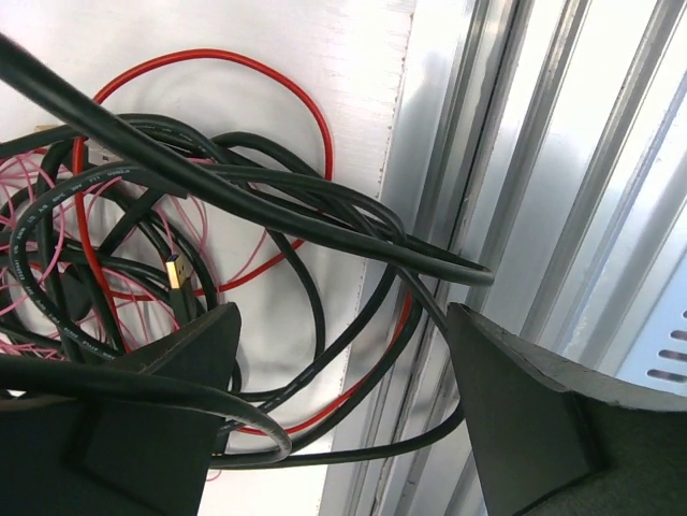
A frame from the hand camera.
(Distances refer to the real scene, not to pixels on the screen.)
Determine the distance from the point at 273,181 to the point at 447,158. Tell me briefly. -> roughly 0.073 meters
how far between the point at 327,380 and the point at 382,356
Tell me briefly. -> Around 0.038 meters.
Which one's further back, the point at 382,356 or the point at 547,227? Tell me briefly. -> Probably the point at 382,356.
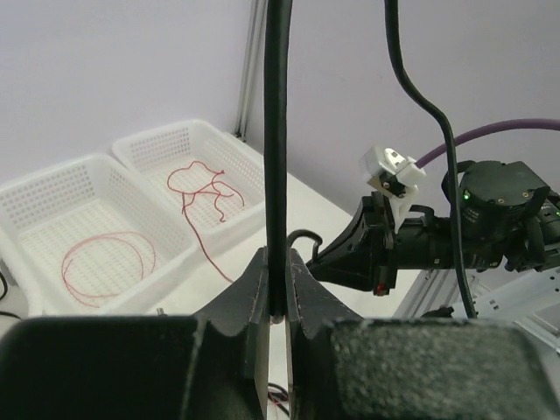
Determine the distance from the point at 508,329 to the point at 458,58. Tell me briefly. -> roughly 0.775 meters
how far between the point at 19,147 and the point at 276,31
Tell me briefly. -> Around 0.723 meters.
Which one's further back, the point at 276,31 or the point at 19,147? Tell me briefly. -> Probably the point at 19,147.
